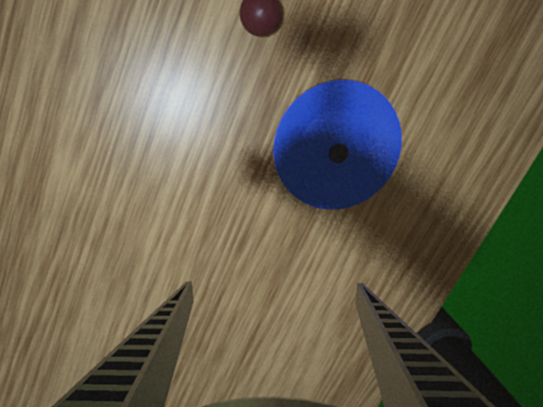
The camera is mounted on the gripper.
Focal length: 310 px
* **axial distance tip to the coin:** 242mm
* **the ball along-axis offset from the jaw tips:** 196mm
* **side shift to align with the coin:** 77mm to the right
